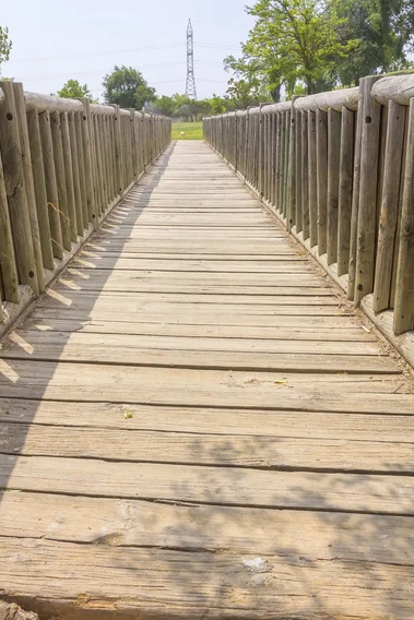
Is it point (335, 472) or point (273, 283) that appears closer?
point (335, 472)

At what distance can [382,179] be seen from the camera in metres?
3.46

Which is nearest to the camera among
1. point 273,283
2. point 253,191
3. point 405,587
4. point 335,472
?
point 405,587

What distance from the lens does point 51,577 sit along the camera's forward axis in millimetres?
1782

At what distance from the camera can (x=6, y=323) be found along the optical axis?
140 inches

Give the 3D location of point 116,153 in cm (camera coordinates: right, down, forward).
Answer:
(-125, -216, 843)

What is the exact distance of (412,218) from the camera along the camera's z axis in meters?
2.96

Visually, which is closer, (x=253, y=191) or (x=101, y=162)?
(x=101, y=162)

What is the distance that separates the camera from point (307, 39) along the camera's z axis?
36.8 m

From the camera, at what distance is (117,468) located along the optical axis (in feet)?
7.63

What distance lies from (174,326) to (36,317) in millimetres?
912

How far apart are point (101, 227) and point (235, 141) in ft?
20.7

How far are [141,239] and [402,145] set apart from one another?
359 cm

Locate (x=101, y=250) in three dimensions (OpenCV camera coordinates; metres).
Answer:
(-1.02, -0.57, 5.86)

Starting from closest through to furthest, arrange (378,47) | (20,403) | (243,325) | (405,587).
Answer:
(405,587) < (20,403) < (243,325) < (378,47)

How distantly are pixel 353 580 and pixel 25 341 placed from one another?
7.86ft

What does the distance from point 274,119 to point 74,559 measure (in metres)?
6.32

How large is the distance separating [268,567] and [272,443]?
0.71 meters

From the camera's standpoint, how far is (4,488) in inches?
86.7

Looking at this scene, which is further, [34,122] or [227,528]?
[34,122]

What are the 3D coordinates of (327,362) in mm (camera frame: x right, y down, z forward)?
(644, 284, 3281)

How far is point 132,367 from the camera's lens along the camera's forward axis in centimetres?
324

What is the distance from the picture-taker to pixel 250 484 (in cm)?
223
